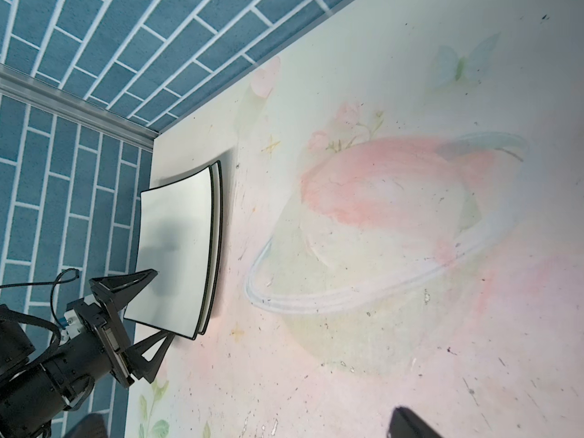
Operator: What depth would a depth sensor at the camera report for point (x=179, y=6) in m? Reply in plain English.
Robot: About 0.384 m from the camera.
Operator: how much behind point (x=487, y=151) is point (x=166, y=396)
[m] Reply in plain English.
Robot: Close to 0.181 m.
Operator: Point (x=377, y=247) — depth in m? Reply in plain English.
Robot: 0.282 m or so.
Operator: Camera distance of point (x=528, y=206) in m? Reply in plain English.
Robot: About 0.228 m.
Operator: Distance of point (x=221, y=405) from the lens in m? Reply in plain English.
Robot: Looks like 0.357 m.
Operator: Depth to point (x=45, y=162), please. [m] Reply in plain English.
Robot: Estimated at 0.501 m.
